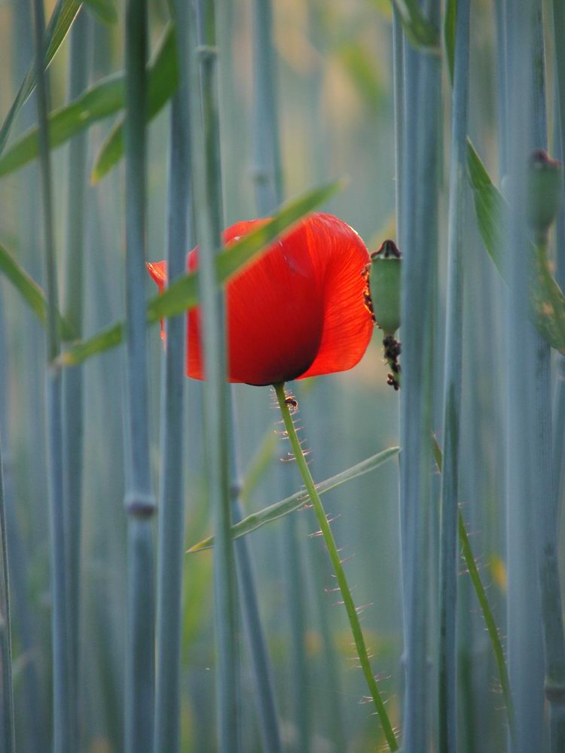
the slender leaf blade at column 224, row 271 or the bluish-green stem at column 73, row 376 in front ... slender leaf blade
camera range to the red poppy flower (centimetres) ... 22.6
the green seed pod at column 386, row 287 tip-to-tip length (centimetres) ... 1.7
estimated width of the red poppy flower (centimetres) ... 4.2
